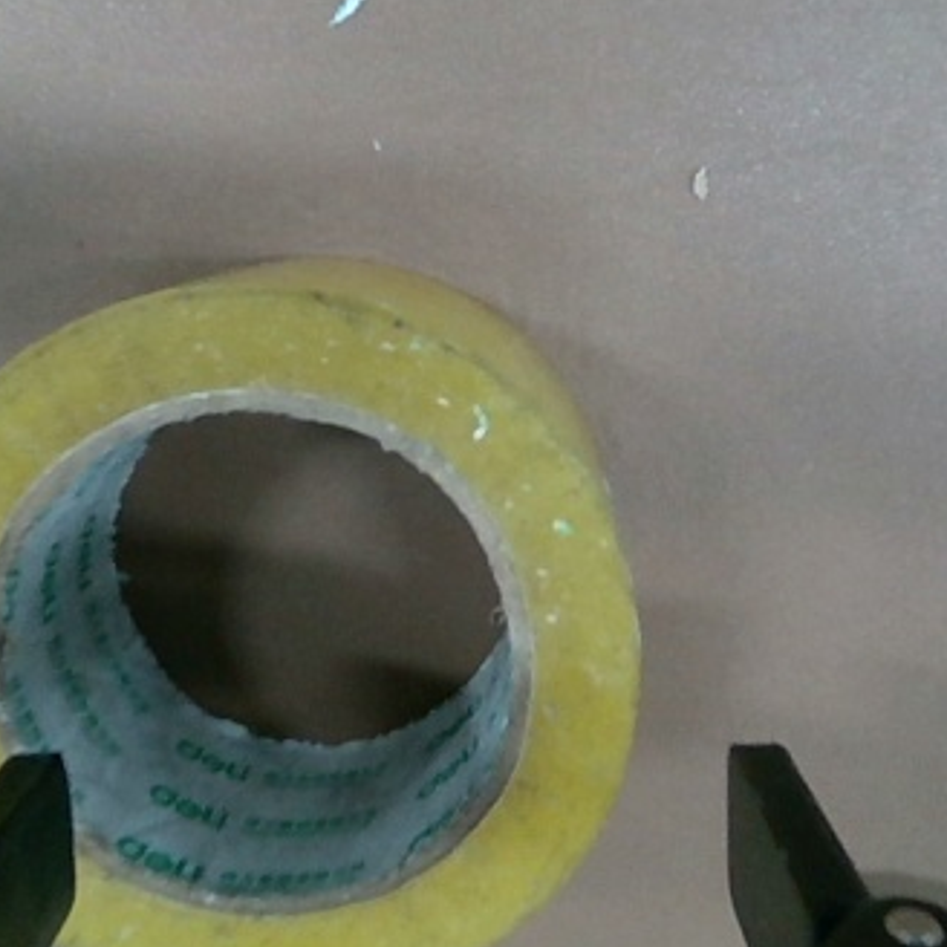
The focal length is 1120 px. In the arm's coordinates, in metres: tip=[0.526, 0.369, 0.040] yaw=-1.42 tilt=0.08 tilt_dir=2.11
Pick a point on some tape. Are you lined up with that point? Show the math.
Tape: pixel (252, 870)
Going straight down, the gripper lands at: (428, 665)
Offset right in the image ≈ -0.024 m
Offset up in the image ≈ -0.019 m
Image right, in the arm's axes = (cos(yaw), sin(yaw)) = (cos(-1.42), sin(-1.42)) = (0.150, -0.989)
Image up, in the arm's axes = (-sin(yaw), cos(yaw)) = (0.989, 0.150)
Move = offset right × image right + offset up × image up = -0.024 × (0.150, -0.989) + (-0.019) × (0.989, 0.150) = (-0.022, 0.021) m
Target = tip + move = (0.526, 0.369) + (-0.022, 0.021) = (0.504, 0.390) m
Length of the move = √((-0.022)² + 0.021²) = 0.030 m
Lined up (within 0.02 m)? 0.030 ≥ 0.02, so no
